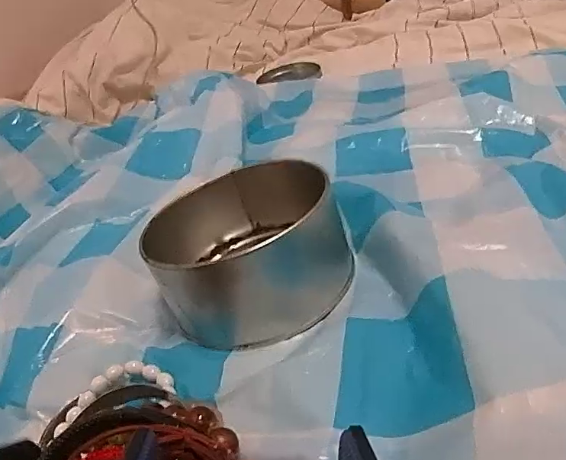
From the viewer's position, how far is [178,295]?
0.663 ft

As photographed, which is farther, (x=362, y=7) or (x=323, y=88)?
(x=362, y=7)

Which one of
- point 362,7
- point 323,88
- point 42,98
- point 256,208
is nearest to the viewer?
point 256,208

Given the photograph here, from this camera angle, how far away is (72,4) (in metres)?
0.951

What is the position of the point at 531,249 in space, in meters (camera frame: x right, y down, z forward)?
(0.105, 0.003, 0.182)

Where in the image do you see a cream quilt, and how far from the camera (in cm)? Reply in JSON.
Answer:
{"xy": [323, 34], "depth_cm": 78.5}

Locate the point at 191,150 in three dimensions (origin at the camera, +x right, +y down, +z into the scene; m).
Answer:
(-0.072, -0.066, 0.379)

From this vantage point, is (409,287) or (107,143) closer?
(409,287)

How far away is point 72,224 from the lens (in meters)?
0.329

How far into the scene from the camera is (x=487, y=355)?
0.147 m

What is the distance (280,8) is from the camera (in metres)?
0.914

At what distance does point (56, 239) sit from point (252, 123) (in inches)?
8.61

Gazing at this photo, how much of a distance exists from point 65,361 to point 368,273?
0.163 metres

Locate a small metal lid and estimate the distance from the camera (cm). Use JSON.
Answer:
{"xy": [284, 71], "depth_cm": 69.4}

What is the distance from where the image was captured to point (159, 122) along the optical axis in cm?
42.1

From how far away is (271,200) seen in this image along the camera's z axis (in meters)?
0.264

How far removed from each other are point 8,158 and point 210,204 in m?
0.357

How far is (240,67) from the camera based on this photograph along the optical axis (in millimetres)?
802

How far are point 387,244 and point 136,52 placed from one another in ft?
2.349
